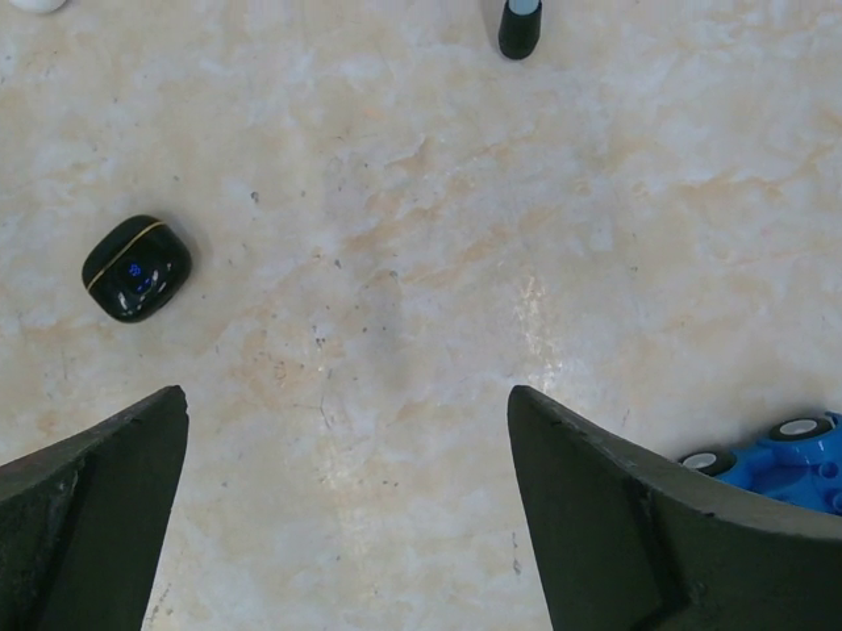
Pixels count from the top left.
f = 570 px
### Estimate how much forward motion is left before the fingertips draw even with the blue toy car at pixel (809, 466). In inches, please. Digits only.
1.2

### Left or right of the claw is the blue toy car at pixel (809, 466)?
right

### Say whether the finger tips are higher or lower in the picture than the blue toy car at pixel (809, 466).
higher

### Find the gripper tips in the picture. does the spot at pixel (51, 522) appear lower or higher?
lower

